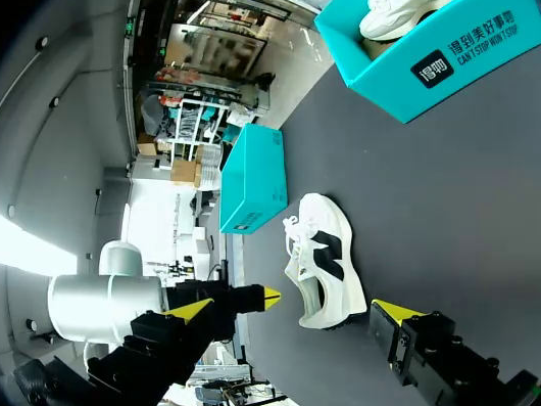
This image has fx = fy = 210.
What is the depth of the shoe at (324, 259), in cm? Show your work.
True span ≈ 12.4 cm
Edges: (287, 267), (350, 254)
Span in the image = √((350 - 287)² + (267 - 254)²) = 64 px
Distance from the camera = focal length × true span / span in the image = 210 × 12.4 / 64 = 40.7 cm
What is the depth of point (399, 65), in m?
0.19
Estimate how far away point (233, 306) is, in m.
0.31
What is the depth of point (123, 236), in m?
3.67
